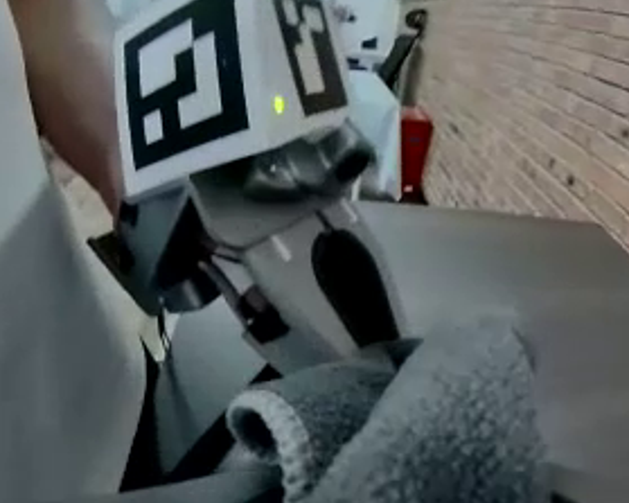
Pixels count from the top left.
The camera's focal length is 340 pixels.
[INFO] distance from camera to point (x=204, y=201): 4.5 in.
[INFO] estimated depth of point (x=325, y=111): 5.1 in.
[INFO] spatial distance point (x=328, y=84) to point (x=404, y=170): 84.5 in.
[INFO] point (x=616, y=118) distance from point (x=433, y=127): 58.6 in.
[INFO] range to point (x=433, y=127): 78.3 in.
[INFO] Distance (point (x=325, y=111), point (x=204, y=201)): 2.2 in.
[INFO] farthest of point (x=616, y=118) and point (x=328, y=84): Point (x=616, y=118).
